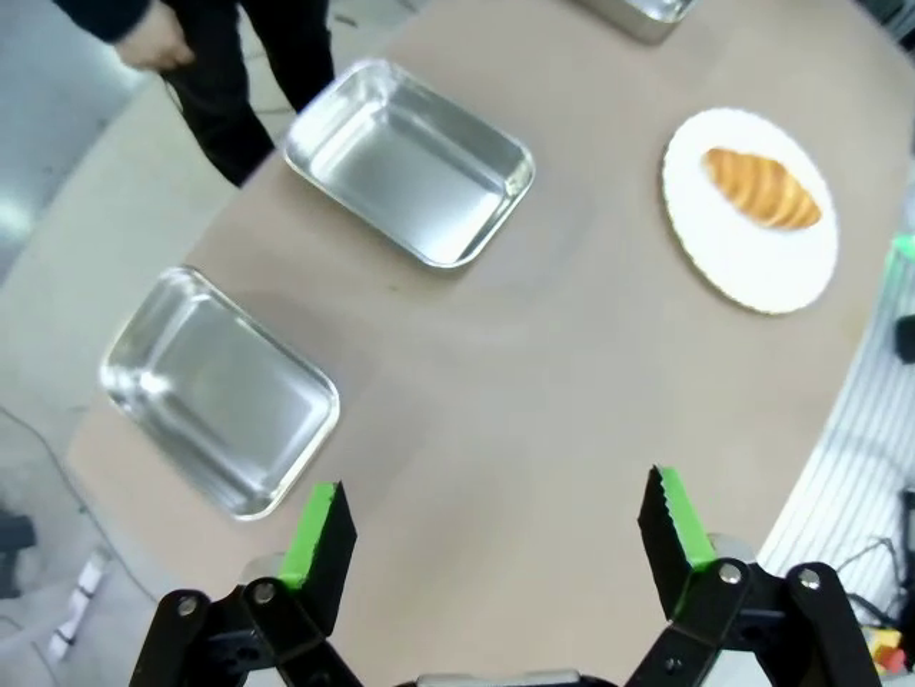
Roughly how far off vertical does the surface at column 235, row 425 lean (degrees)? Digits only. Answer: 89
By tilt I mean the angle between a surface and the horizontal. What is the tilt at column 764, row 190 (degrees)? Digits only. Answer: 30
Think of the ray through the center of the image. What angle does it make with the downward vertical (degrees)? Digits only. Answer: 9
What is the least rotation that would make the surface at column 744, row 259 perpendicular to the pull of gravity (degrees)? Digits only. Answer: 5
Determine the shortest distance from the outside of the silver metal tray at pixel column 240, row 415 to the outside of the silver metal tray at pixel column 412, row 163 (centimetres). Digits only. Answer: 12
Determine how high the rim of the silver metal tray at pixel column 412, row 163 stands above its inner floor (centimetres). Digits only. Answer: 5
